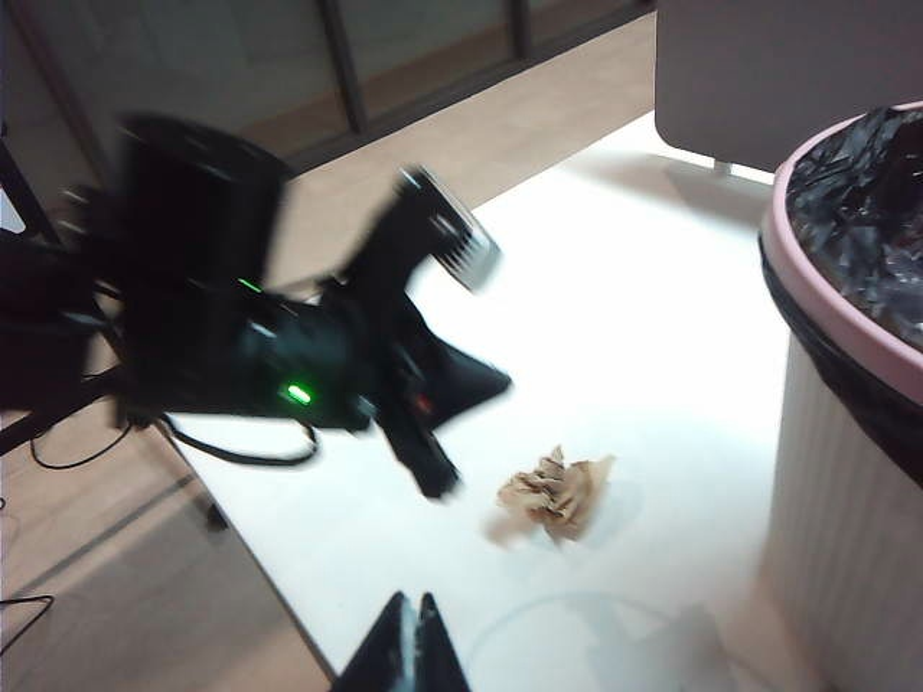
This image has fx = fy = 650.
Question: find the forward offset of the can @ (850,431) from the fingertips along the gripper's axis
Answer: approx. 143 mm

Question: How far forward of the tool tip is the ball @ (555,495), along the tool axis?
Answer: approx. 284 mm

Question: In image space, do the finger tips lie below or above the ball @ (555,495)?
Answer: below

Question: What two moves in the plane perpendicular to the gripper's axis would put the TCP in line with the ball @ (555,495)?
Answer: right 65 mm, then down 257 mm

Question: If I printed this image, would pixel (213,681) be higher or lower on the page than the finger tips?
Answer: lower

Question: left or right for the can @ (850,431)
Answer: right

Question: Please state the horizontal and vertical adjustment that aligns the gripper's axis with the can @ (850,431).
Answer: right 155 mm, then down 83 mm

